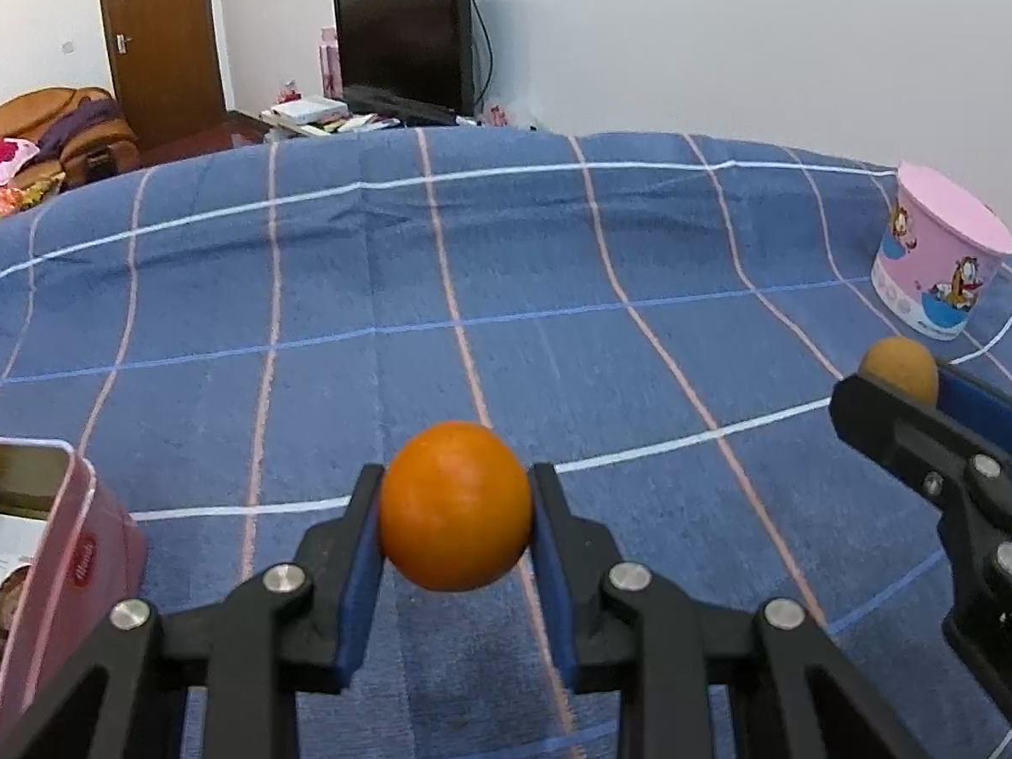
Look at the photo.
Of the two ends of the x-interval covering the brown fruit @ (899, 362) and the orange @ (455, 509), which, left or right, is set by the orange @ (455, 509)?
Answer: left
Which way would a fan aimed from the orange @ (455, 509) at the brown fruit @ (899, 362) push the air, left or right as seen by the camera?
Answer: right
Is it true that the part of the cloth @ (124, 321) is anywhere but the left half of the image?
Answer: no
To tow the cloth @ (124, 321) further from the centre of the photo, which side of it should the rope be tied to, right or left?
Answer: left
